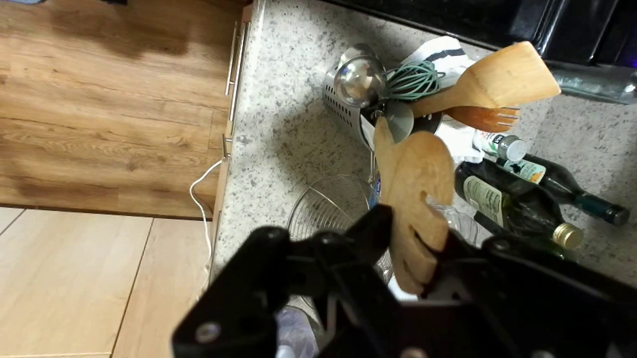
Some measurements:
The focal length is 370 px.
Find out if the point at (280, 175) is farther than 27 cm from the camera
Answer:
Yes.
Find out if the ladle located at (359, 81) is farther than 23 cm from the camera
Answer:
Yes.
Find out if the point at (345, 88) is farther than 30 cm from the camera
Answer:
Yes.
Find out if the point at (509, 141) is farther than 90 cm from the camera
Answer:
No.
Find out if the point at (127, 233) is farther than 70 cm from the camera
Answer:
Yes.
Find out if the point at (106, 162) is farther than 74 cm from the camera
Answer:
Yes.
